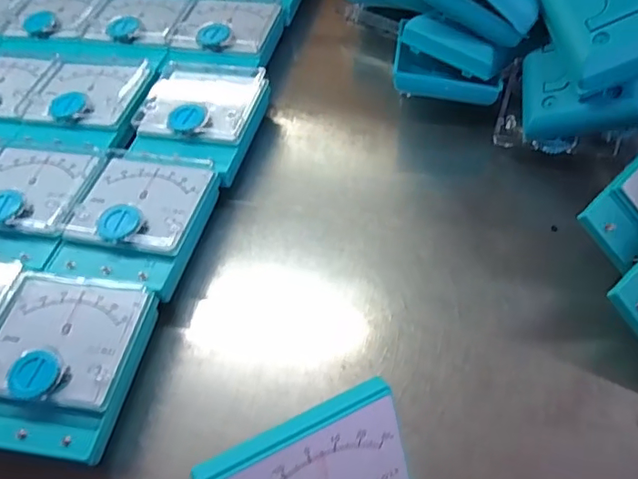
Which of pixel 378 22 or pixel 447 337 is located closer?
pixel 447 337

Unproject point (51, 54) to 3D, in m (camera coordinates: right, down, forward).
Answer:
(-0.267, -0.187, 0.561)

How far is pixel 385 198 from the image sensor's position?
0.439 metres

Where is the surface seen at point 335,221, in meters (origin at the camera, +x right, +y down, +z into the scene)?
(0.016, -0.014, 0.433)

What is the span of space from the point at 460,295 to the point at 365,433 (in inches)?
6.44

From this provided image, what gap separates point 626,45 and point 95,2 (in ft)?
1.744

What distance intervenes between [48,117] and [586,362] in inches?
19.38

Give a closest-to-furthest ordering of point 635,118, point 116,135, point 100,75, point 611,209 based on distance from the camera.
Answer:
point 611,209 → point 635,118 → point 116,135 → point 100,75

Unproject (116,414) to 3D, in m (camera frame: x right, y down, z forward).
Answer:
(-0.130, 0.115, 0.351)

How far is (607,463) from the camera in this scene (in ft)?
0.963

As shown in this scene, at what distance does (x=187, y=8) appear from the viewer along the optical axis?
22.34 inches

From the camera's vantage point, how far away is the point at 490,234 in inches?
15.98

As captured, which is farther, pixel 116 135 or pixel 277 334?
pixel 116 135

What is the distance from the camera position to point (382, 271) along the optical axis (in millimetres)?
401

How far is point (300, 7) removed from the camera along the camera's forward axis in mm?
612

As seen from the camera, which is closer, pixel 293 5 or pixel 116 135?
pixel 116 135

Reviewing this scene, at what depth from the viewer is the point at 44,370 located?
344 millimetres

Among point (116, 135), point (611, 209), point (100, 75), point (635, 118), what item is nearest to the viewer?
point (611, 209)

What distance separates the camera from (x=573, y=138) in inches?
16.12

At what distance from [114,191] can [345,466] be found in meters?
0.295

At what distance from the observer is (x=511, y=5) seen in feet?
1.315

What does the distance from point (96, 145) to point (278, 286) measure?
210 mm

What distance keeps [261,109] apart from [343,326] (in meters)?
0.224
